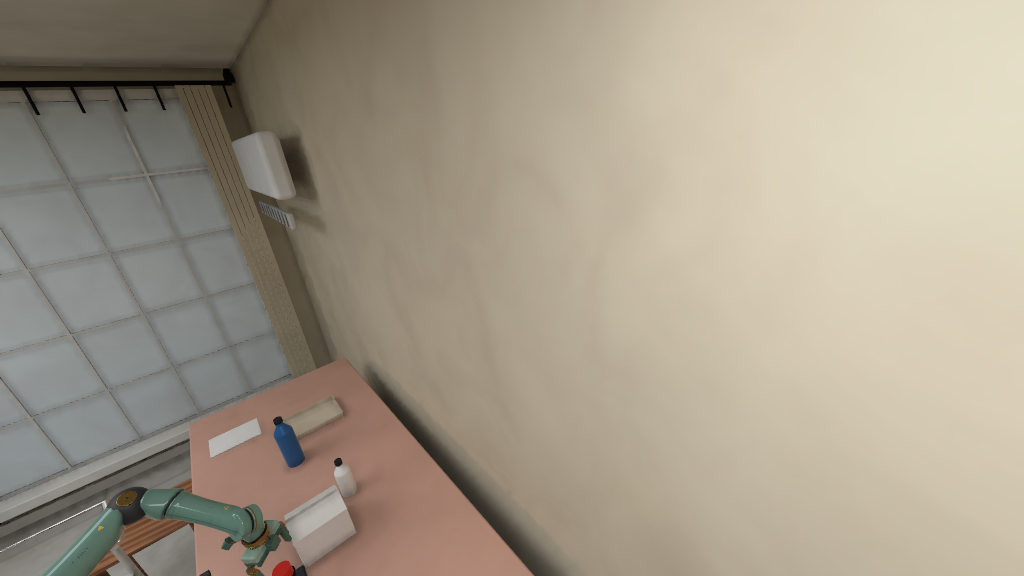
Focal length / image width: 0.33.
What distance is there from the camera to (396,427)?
1857 millimetres

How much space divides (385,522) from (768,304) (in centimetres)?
150.8

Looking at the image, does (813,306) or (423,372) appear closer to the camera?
(813,306)

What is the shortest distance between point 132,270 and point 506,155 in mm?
3242

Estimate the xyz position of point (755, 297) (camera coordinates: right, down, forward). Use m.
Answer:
(0.339, 0.013, 0.509)

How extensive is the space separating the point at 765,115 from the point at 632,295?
1.076ft

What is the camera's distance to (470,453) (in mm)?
1590

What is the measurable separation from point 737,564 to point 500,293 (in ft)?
2.443

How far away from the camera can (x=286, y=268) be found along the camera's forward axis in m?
3.349

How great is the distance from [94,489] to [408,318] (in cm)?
327.1

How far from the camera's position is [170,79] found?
2585mm

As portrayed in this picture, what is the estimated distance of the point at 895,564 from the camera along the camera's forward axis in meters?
0.488

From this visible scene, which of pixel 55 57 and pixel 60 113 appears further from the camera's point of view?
pixel 60 113

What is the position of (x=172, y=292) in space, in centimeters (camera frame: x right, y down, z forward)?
(-257.1, 3.4, 277.1)

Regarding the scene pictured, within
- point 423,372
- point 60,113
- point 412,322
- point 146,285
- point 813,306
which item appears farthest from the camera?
point 146,285

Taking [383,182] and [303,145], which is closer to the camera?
[383,182]

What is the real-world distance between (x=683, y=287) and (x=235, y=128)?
3582mm

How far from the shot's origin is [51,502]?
266.0 cm

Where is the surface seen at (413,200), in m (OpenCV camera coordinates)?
(-0.323, -0.287, 1.198)

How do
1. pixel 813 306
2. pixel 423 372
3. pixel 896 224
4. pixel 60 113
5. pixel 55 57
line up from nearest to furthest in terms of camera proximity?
pixel 896 224
pixel 813 306
pixel 423 372
pixel 55 57
pixel 60 113

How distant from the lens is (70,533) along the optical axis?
8.366ft

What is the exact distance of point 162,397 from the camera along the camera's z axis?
2885mm

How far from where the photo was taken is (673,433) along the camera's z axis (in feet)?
2.295
